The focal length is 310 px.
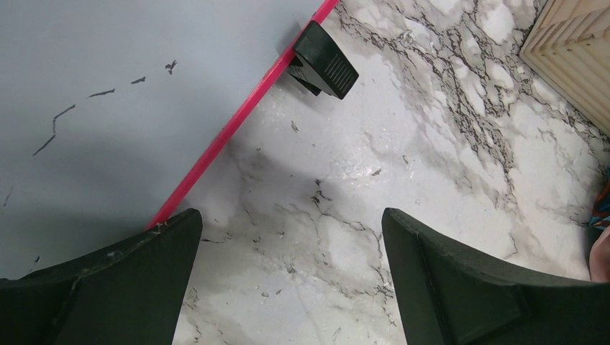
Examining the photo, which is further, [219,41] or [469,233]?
[469,233]

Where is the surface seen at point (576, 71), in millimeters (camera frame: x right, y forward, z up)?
(154, 177, 60)

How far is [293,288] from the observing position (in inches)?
7.14

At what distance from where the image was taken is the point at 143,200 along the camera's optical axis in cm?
10.9

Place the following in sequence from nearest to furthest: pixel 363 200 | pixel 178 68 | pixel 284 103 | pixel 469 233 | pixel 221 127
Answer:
pixel 178 68 → pixel 221 127 → pixel 284 103 → pixel 363 200 → pixel 469 233

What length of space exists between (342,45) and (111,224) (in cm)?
13.5

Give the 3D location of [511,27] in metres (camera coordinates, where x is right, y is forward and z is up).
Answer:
(0.125, 0.189, 0.091)

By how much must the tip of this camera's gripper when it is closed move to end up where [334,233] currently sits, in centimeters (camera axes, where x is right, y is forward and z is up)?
(2.3, 3.3, -1.5)

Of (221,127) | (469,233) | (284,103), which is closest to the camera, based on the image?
(221,127)

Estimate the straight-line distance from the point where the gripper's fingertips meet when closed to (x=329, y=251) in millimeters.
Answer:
47

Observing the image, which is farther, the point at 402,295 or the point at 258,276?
the point at 258,276

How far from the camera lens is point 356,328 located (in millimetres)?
197

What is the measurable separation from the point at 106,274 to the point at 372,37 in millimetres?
160

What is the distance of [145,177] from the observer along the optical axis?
105mm

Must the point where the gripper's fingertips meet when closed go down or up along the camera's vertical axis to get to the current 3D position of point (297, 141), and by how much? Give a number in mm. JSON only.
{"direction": "up", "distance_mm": 37}

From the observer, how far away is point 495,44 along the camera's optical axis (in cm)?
18.8

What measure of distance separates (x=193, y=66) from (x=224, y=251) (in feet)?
0.345

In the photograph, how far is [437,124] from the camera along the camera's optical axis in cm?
18.7

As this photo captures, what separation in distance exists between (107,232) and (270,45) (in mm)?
86

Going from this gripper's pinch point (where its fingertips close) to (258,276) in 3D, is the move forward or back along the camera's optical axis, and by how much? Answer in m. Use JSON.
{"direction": "forward", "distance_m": 0.026}

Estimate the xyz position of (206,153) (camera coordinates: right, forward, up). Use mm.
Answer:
(-39, 121, 9)

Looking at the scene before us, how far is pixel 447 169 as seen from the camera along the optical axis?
194 millimetres

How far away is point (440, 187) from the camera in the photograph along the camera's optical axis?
0.195 metres

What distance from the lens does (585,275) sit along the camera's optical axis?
0.242m

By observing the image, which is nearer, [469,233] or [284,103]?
[284,103]

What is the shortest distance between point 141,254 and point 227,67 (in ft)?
0.214
